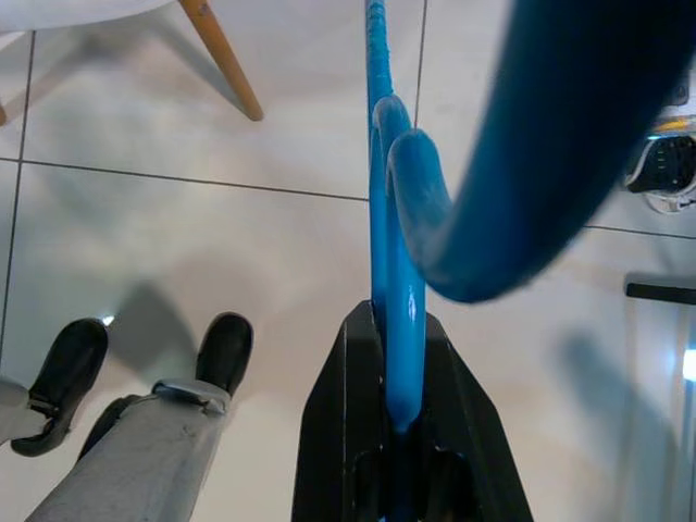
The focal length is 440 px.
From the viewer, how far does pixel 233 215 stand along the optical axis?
0.670 m

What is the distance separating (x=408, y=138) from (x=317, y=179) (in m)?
0.631

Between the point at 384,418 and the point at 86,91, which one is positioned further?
the point at 86,91

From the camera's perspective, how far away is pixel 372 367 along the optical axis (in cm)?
7.5

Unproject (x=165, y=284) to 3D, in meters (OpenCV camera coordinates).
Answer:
(-0.272, 0.044, 0.653)

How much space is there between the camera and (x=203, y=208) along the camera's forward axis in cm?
66.4

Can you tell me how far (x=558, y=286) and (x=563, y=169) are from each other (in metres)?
0.805

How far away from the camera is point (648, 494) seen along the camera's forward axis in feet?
2.630

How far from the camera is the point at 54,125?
0.637m

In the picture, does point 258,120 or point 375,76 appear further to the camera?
point 258,120

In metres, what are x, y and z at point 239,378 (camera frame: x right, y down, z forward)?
(-0.154, 0.177, 0.624)

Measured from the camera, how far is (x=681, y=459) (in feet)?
2.648

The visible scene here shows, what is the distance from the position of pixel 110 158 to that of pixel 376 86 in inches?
25.55

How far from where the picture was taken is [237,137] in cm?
67.5

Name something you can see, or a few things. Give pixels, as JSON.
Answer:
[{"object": "blue hanger", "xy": [383, 218]}]

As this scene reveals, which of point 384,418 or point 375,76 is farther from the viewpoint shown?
point 375,76

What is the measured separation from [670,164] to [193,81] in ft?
2.638

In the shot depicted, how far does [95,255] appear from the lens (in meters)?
0.640
